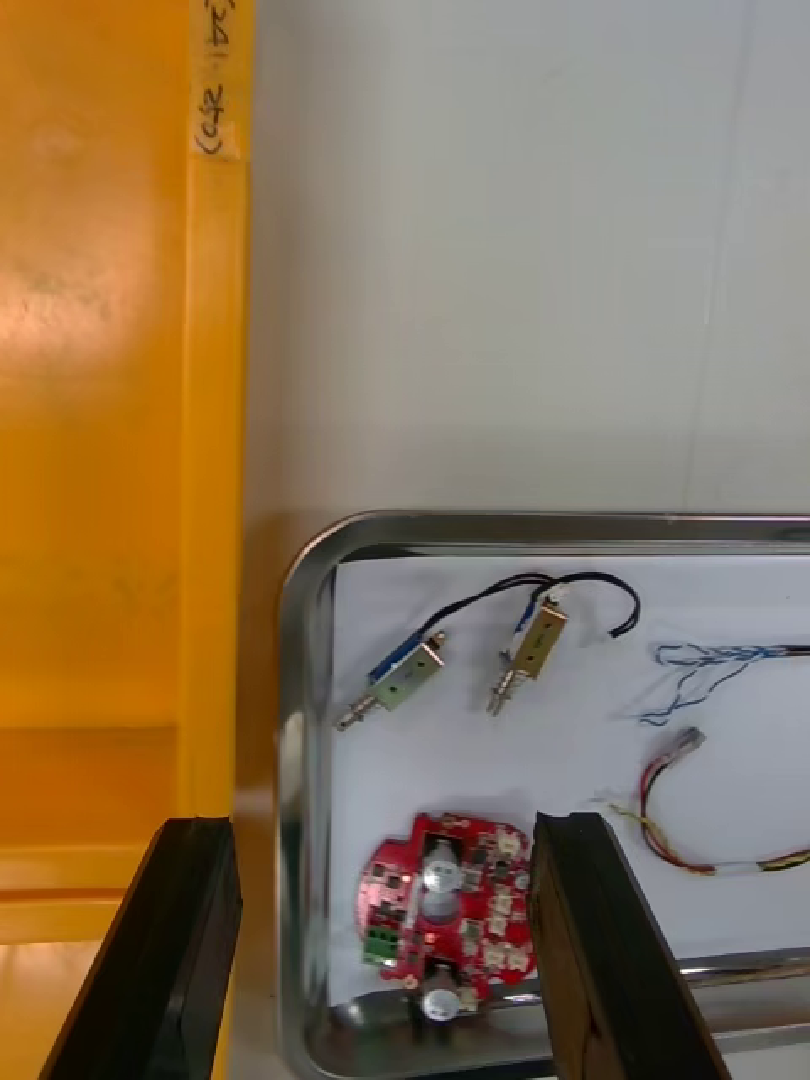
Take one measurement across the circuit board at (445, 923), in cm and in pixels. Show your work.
Actual size ≈ 7.4 cm
Edges: (440, 817), (448, 984)
Size in the image = √((448 - 440)² + (984 - 817)²) = 167 px
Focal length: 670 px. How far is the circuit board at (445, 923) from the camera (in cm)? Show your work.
Distance = focal length · actual size / size in the image = 670 · 7.4 / 167 = 29.7 cm
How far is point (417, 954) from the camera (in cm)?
29.6
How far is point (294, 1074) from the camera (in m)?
0.28
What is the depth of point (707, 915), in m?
0.33
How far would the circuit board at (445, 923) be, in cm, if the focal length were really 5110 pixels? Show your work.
Distance = focal length · actual size / size in the image = 5110 · 7.4 / 167 = 226.4 cm
